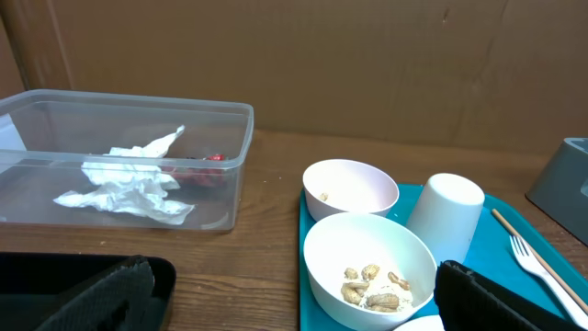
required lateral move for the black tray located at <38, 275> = Left.
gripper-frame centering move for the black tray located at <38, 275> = Left by 21.7 cm / down by 12.1 cm.
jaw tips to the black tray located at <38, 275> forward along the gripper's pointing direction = 11.3 cm.
